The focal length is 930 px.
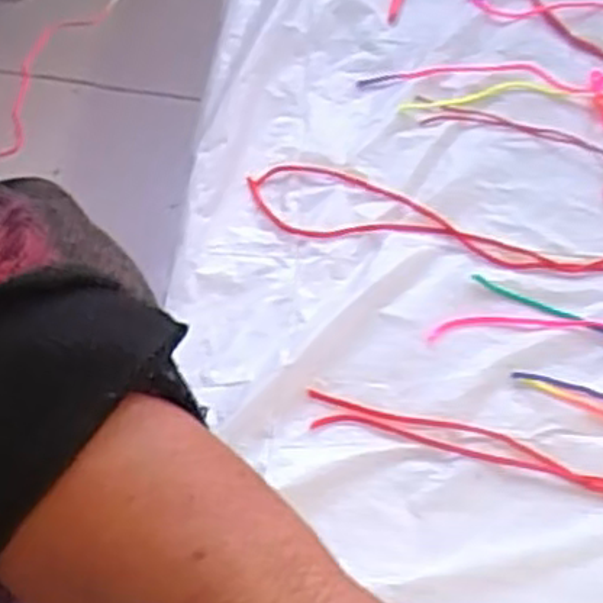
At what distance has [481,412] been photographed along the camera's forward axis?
1.221 feet

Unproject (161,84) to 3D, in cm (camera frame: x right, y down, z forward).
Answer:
(-16.3, -25.4, 110.7)

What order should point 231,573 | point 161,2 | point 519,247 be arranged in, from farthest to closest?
point 161,2, point 519,247, point 231,573

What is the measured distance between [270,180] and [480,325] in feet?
0.411

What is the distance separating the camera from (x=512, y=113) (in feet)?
1.574

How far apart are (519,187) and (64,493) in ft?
0.969

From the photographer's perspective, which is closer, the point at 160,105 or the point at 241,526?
the point at 241,526

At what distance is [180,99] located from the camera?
1091mm

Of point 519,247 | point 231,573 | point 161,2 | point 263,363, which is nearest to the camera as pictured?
point 231,573

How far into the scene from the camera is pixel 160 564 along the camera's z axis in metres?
0.214

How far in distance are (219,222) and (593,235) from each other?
0.576 ft

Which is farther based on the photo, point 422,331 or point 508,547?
point 422,331

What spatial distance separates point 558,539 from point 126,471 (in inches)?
7.42

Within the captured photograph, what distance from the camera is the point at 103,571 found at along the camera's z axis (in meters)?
0.221

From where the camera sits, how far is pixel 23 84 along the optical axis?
109.7 centimetres

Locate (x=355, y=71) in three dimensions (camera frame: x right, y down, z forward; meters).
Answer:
(0.029, -0.123, 0.497)

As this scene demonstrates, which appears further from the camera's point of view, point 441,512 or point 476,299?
point 476,299

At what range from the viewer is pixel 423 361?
1.269 ft

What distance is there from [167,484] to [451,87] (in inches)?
13.04

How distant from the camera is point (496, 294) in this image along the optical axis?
0.409m

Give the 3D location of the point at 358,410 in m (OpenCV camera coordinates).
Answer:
(0.023, 0.044, 0.372)

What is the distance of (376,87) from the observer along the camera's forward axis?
1.607 ft

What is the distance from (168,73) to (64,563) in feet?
3.154
